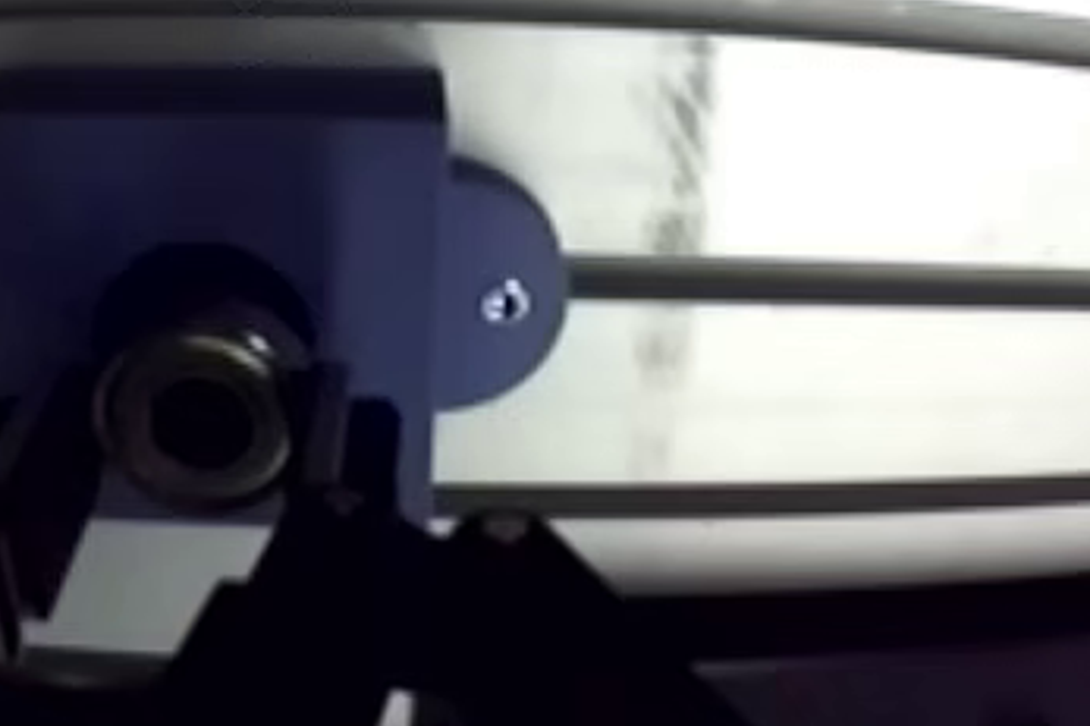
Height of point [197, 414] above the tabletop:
38 mm
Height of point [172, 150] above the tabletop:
25 mm
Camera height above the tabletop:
188 mm
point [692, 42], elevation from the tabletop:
0 mm
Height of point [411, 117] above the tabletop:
24 mm
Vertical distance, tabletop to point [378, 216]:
25 mm
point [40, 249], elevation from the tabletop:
25 mm
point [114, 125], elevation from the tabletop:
25 mm
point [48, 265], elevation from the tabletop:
25 mm
